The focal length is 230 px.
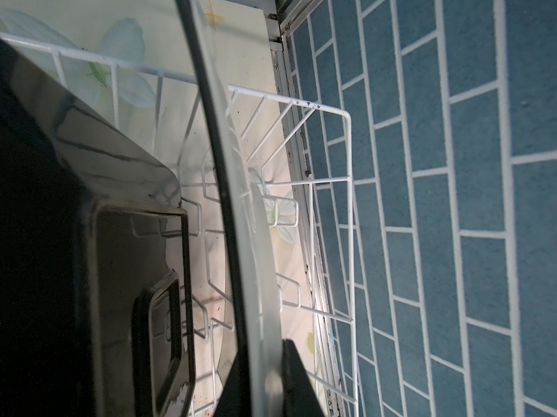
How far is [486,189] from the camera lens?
23.8cm

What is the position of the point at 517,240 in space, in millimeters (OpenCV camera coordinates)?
(215, 27, 226)

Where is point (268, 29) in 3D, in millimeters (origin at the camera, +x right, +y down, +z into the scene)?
(-16, -243, 354)

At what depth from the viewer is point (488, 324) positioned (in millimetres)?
254

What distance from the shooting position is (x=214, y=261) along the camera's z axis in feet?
0.907

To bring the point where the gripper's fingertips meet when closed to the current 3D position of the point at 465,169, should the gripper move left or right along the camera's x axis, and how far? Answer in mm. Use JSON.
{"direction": "right", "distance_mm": 192}

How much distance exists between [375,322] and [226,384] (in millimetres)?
364

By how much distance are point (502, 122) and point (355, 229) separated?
195 mm

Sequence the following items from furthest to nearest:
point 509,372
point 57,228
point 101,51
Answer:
point 509,372
point 101,51
point 57,228

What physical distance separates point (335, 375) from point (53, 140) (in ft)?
1.634

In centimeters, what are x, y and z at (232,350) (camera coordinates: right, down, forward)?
(-6.1, 17.2, 29.3)

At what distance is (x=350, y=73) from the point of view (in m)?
0.332

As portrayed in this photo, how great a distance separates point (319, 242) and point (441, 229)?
200mm

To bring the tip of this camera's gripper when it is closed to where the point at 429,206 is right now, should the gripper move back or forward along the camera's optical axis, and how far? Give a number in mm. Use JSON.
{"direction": "forward", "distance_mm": 188}

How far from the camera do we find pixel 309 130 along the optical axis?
0.410m

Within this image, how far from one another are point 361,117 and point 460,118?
0.111 meters

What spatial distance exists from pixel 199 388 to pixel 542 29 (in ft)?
1.440

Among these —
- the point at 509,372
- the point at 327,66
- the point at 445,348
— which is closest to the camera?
the point at 509,372

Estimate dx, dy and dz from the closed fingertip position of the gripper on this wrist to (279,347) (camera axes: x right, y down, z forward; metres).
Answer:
(0.007, -0.012, -0.018)

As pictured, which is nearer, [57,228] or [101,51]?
[57,228]

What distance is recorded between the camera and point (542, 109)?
20.4 centimetres

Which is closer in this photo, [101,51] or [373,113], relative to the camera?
[101,51]

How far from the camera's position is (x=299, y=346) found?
1.150 ft

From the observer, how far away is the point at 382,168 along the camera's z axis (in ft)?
1.046

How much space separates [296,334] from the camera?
34.7 centimetres

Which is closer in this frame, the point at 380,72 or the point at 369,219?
the point at 380,72

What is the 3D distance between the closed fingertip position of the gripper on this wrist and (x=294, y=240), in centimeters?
26.0
